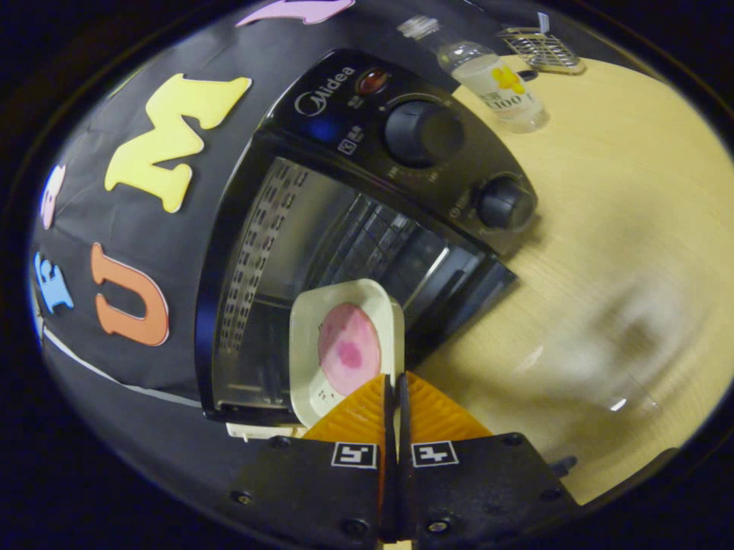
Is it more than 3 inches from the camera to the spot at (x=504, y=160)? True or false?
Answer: True
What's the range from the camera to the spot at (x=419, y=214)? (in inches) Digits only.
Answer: 4.8
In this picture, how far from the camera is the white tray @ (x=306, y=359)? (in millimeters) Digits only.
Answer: 212
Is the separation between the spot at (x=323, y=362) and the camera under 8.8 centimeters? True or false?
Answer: False
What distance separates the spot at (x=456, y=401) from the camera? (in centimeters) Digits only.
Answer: 18.2
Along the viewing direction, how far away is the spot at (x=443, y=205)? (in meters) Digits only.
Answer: 0.120
